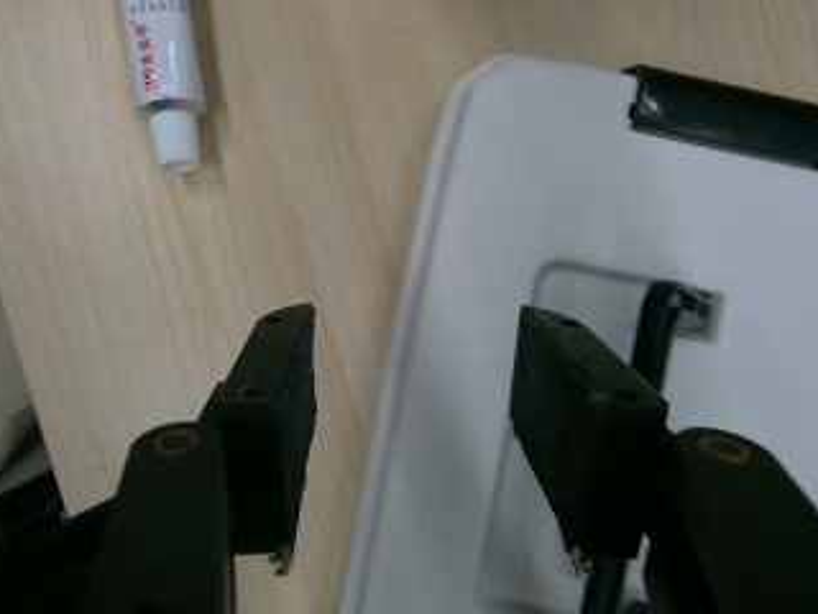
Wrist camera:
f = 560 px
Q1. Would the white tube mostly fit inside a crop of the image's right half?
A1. no

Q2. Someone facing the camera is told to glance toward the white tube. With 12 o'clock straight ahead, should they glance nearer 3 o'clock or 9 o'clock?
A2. 3 o'clock

